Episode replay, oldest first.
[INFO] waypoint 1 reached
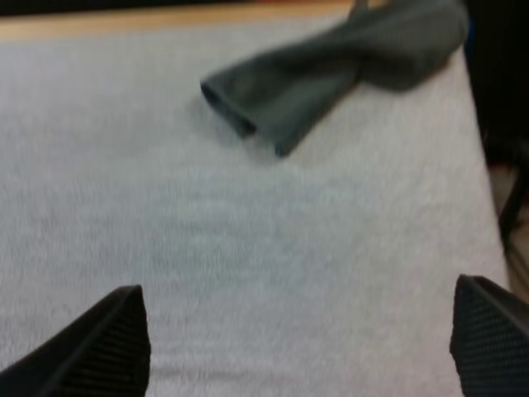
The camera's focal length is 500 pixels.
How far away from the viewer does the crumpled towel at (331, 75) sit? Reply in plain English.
I'd estimate 56 centimeters.
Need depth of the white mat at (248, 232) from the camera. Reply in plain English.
50 centimeters or so.
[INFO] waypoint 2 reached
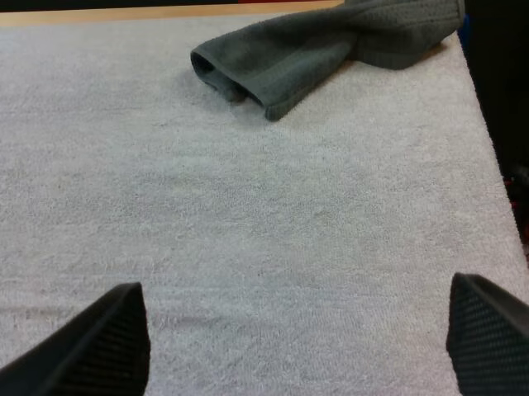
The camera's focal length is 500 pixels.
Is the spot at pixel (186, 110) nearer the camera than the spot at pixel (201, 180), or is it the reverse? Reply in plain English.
The spot at pixel (201, 180) is in front.
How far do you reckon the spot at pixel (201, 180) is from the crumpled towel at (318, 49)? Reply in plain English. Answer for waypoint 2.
20 centimeters or so.
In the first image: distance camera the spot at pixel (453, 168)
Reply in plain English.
Estimated at 52 centimeters.
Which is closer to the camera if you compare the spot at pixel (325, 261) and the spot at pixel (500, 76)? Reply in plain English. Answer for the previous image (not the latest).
The nearer one is the spot at pixel (325, 261).
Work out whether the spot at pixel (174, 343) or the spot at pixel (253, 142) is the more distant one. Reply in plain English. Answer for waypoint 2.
That's the spot at pixel (253, 142).
